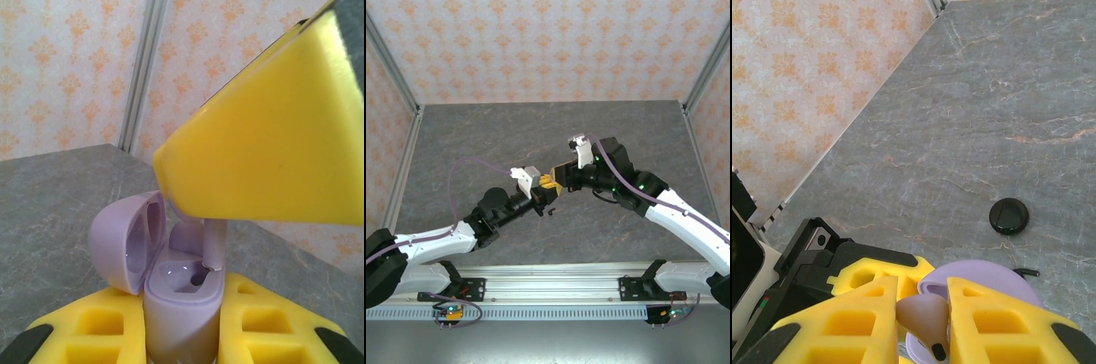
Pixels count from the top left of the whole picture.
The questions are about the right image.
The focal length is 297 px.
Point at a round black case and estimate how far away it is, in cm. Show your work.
Pixel: (1009, 215)
Edges: (989, 216), (1028, 216)
Size in the image = 1028 - 989 = 39 px
Physical size ≈ 4.8 cm
Distance = focal length × physical size / size in the image = 297 × 4.8 / 39 = 36.6 cm
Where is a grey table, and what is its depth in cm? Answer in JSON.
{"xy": [1043, 91], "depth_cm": 46.5}
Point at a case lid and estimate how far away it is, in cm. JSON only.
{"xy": [986, 275], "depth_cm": 10.6}
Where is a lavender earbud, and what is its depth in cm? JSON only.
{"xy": [925, 318], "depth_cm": 8.6}
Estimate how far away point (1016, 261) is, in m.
0.358
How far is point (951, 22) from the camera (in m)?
0.687
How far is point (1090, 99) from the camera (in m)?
0.418
